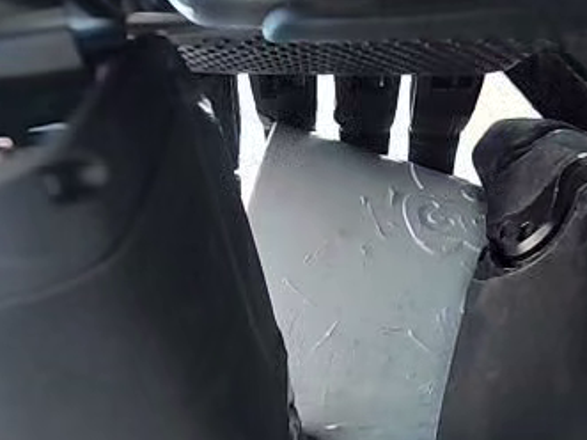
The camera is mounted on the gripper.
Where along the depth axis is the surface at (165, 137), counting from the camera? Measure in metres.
0.055 m

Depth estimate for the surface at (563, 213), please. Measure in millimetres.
77 mm

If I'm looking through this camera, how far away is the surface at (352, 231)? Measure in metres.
0.099 m

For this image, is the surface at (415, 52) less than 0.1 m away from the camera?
yes

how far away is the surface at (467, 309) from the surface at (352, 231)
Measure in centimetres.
2.5 cm

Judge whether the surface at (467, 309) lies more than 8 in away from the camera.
no

